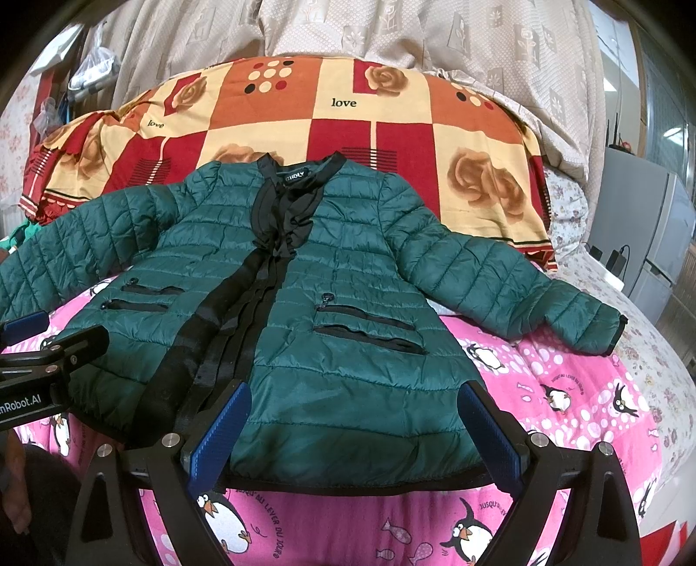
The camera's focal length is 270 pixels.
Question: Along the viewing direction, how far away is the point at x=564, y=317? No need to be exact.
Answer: Approx. 27 cm

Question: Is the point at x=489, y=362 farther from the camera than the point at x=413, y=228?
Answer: No

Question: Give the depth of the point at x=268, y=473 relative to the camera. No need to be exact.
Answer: Approx. 13 cm

